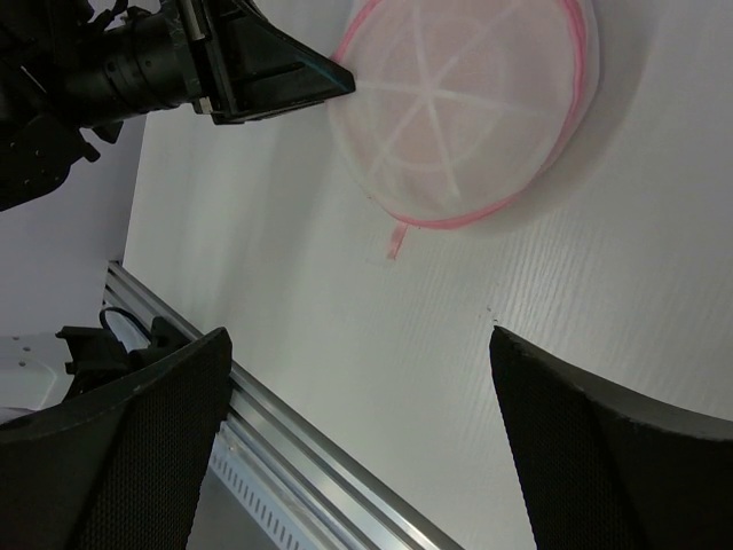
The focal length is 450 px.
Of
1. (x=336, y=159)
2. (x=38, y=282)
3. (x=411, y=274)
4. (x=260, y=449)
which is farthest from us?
(x=38, y=282)

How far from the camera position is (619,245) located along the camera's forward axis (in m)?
0.253

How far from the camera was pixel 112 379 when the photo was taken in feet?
1.525

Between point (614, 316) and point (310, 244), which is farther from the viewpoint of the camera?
point (310, 244)

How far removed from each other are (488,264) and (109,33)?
28.8 centimetres

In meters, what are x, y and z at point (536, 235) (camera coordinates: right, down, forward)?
(0.110, -0.026, 0.284)

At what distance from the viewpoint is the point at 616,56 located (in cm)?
25.6

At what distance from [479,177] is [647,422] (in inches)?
7.70

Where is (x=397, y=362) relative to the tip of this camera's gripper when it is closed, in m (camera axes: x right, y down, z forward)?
(0.028, 0.048, 0.205)

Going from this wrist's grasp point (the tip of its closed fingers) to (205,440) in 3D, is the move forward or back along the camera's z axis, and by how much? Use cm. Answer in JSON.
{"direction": "back", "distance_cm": 2.5}

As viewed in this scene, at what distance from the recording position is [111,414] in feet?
0.265

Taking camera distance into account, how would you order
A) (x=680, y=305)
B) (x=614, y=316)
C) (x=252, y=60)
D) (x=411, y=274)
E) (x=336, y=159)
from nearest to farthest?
(x=680, y=305) < (x=614, y=316) < (x=252, y=60) < (x=411, y=274) < (x=336, y=159)

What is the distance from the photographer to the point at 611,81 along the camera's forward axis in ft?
0.844

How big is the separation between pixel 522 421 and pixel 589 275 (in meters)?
0.172

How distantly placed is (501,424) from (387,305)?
0.404 feet

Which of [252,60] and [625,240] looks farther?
[252,60]

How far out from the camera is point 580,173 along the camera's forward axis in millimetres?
267

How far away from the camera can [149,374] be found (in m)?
0.103

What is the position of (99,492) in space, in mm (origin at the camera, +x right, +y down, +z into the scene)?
(-45, 37, 76)

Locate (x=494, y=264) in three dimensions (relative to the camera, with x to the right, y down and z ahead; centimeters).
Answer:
(8.8, -0.8, 30.3)

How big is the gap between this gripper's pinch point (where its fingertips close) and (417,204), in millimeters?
145

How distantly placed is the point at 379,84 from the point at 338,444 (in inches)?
11.60

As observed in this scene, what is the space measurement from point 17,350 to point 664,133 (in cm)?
54.1

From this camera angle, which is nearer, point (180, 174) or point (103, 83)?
point (103, 83)

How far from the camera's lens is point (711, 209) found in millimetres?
225

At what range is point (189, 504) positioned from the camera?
114 mm

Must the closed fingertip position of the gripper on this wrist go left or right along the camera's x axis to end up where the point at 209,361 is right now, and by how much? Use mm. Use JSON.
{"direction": "left", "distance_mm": 42}
